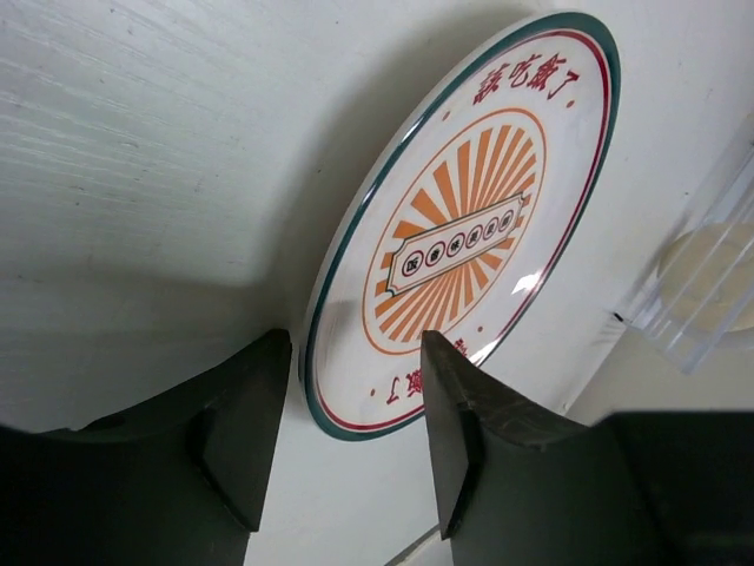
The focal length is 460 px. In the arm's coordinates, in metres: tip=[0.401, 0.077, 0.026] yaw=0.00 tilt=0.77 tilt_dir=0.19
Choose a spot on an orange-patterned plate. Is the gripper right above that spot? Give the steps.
Orange-patterned plate: pixel (465, 230)
Where the gripper would land: (335, 326)
Error right in the picture ~ 0.070 m
Error up in the picture ~ 0.003 m
Picture right, in the arm's axes = (cos(yaw), sin(yaw)) = (cos(0.00), sin(0.00)) = (1.000, 0.000)
Picture up, in the arm's axes = (-sin(yaw), cos(yaw)) = (0.000, 1.000)
Move = error right * picture right + error up * picture up = 0.070 * (1.000, 0.000) + 0.003 * (0.000, 1.000) = (0.070, 0.003) m
New position = tip + move = (0.401, 0.077) + (0.070, 0.003) = (0.471, 0.080) m
Length of the move = sqrt(0.070**2 + 0.003**2) = 0.070 m
Lined up (within 0.02 m)? 0.070 >= 0.02, so no
